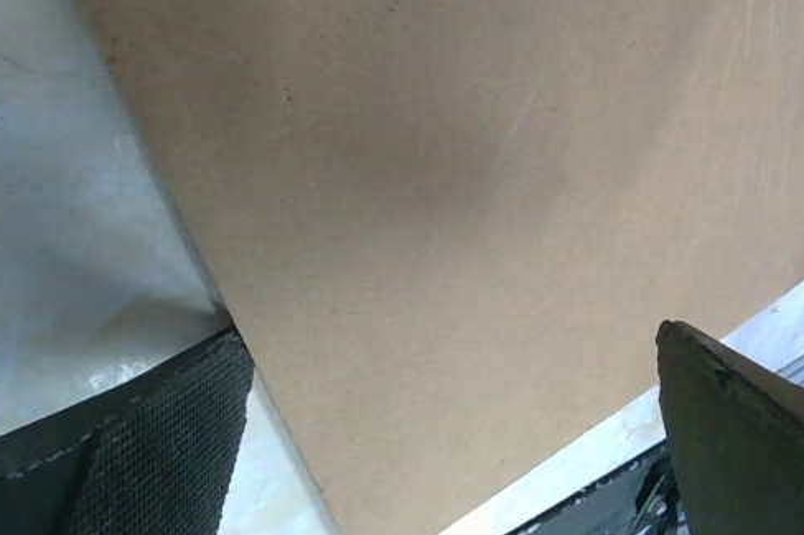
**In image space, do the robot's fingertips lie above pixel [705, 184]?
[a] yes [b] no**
b

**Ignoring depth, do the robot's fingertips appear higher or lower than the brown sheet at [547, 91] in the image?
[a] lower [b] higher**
a

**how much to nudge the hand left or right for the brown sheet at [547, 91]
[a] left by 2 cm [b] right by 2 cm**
b

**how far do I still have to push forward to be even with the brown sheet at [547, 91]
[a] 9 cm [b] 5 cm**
b

